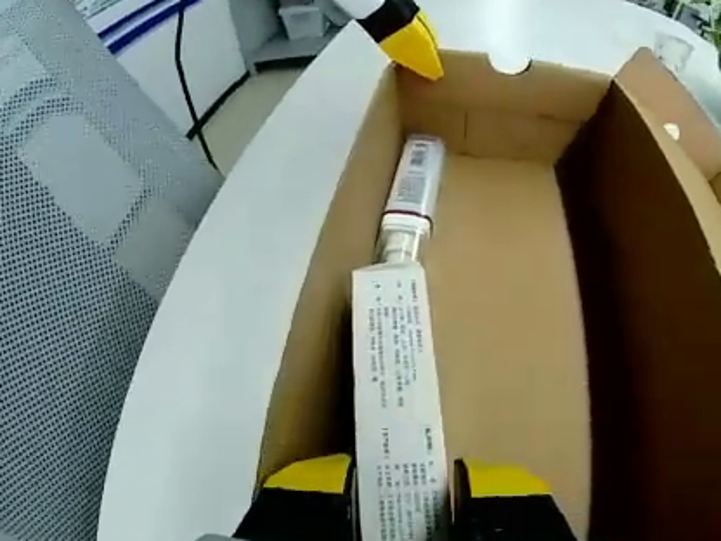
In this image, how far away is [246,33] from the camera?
1968 mm

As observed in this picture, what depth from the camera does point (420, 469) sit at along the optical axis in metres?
0.094

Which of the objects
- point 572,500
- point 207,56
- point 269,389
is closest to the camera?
point 572,500

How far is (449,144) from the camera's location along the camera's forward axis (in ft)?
0.844

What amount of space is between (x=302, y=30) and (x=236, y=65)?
49.2 centimetres

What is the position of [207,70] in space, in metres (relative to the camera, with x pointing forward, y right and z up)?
(1.767, -0.917, 1.154)

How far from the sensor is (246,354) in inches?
7.65

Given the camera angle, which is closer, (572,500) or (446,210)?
(572,500)

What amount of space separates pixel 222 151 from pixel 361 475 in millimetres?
1861

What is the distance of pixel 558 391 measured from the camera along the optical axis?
0.158 metres

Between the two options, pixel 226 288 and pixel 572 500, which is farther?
pixel 226 288

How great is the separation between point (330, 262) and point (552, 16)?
0.772 metres

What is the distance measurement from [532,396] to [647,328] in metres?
0.068

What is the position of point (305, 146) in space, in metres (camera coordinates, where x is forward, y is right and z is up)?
(0.301, -0.048, 0.106)

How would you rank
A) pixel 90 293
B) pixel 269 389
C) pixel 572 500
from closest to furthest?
pixel 572 500 < pixel 269 389 < pixel 90 293

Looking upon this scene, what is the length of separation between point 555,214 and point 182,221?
0.935ft

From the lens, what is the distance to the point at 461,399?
164mm

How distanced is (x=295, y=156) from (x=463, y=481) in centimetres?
26.9

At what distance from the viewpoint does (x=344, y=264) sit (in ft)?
0.487

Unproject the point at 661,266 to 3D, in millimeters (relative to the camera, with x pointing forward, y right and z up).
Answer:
(131, 141, 4)

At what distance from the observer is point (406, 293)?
124 millimetres

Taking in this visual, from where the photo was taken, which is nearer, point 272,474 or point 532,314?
point 272,474

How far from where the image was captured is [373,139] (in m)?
0.181
